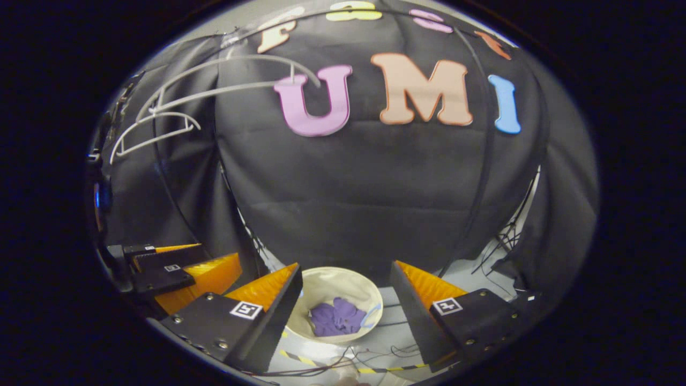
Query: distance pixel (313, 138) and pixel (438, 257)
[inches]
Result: Approximately 35.6 in.
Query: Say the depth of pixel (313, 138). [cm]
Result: Approximately 57.5 cm.
